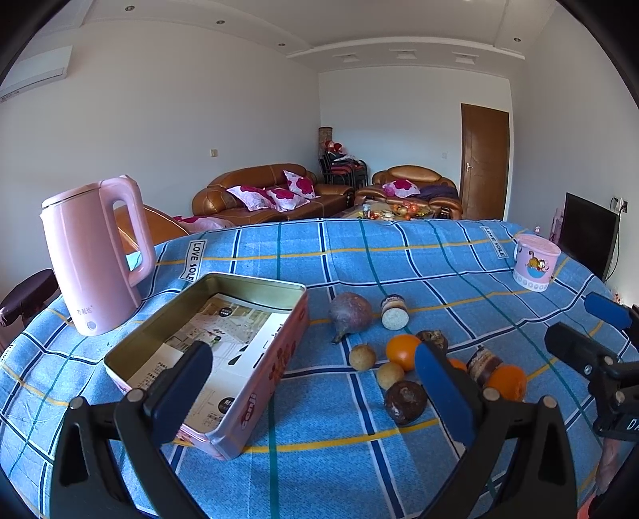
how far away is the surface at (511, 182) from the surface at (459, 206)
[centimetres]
Approximately 148.4 cm.
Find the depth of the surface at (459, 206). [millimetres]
Approximately 2755 mm.
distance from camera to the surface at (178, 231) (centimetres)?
Approximately 98.2 cm.
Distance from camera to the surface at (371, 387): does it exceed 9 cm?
Yep.
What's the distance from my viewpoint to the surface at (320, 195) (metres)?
Approximately 3.206 m.
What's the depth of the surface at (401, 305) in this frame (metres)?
Approximately 0.266 m.
